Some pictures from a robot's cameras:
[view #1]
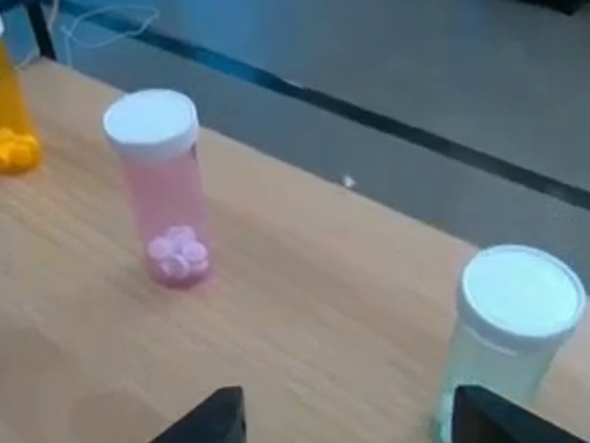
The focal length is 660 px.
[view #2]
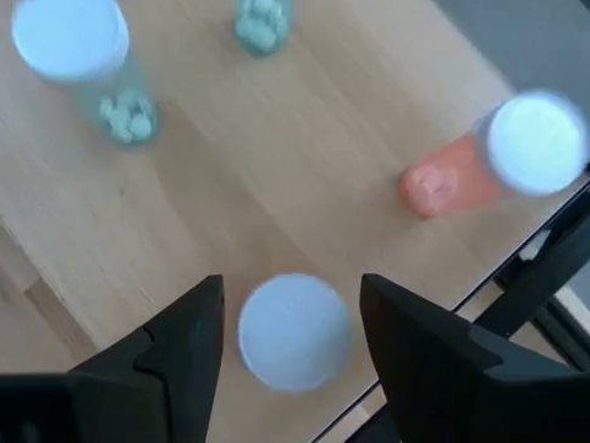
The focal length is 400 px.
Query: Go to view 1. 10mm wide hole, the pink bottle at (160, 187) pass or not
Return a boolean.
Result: False
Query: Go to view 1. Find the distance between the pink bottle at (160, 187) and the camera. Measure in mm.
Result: 195mm.
